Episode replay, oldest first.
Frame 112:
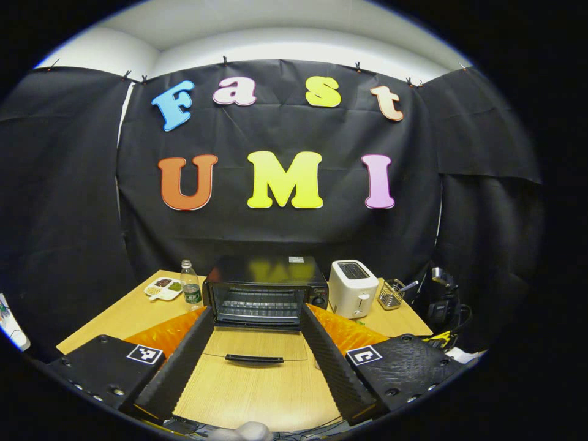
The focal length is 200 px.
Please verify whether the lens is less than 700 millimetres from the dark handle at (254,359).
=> Yes.
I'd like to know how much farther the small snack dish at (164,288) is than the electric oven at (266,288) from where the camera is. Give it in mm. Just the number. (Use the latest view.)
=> 145
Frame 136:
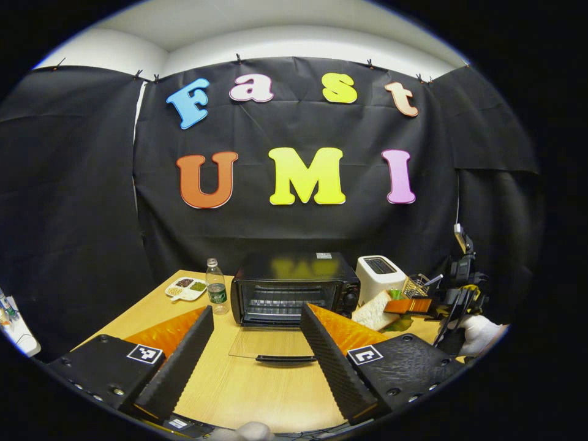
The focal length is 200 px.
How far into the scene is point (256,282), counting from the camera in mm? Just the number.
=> 438
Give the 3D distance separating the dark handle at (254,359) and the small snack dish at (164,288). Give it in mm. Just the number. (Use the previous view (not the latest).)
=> 494
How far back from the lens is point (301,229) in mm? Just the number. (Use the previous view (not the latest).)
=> 879
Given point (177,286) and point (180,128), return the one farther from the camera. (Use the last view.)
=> point (180,128)
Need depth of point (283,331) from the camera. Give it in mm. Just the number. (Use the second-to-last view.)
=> 482
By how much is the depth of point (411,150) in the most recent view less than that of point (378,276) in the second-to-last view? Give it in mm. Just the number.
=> 153
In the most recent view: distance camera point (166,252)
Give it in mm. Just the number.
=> 853
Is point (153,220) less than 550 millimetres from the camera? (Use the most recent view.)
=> No.
